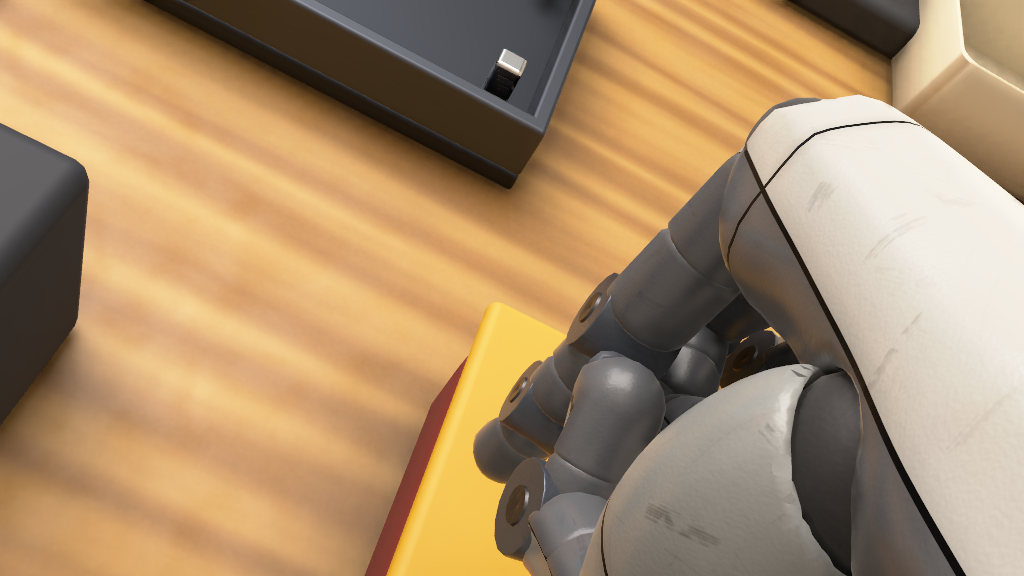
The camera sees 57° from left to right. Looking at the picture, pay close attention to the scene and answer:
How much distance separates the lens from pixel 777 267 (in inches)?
4.54

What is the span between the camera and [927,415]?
0.271ft

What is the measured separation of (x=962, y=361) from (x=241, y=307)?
0.28 m

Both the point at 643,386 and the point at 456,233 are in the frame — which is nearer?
the point at 643,386

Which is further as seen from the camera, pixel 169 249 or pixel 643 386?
pixel 169 249

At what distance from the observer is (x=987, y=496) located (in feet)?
0.25

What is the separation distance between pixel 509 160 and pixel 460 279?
59 millimetres

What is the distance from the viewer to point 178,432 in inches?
11.46

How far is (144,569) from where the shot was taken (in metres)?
0.27

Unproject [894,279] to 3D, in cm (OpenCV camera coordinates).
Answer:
(3.9, -0.1, 9.6)

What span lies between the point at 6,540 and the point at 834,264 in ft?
0.79

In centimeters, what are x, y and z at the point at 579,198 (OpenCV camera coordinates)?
(3.0, -4.0, 42.3)

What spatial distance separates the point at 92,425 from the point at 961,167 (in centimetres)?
25.3

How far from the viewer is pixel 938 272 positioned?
94mm

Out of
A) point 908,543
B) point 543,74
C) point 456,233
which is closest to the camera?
point 908,543

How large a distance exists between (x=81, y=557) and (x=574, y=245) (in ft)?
0.74

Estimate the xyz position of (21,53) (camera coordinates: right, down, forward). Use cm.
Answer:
(-18.1, -8.6, 34.5)

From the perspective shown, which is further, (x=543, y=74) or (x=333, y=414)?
(x=543, y=74)

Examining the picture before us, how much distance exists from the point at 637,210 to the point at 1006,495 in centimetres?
36.4

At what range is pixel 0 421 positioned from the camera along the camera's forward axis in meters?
0.26

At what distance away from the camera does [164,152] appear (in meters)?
0.35

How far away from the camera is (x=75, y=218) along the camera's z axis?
242 millimetres

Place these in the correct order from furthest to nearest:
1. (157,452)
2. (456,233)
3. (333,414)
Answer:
(456,233) > (333,414) > (157,452)
